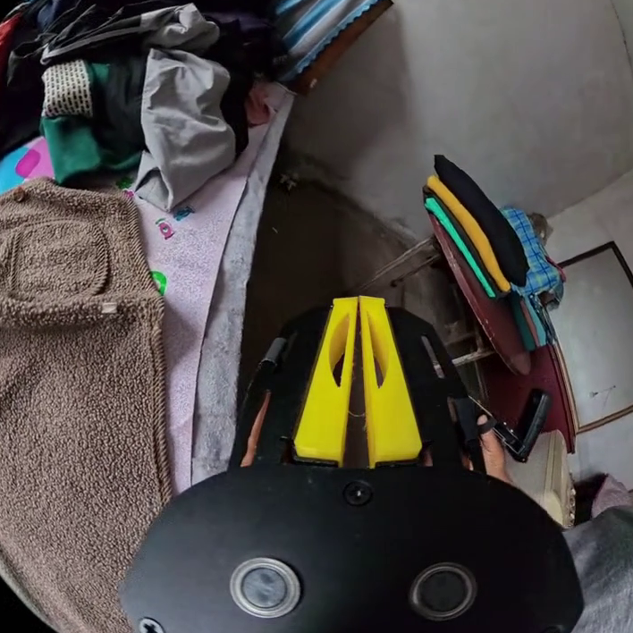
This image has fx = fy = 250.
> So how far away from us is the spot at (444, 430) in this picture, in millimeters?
~63 mm
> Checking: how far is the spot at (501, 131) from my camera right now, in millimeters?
~1154 mm
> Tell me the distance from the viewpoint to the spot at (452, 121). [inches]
~46.4 in
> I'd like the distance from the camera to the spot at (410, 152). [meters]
~1.436 m
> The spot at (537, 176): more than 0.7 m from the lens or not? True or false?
true
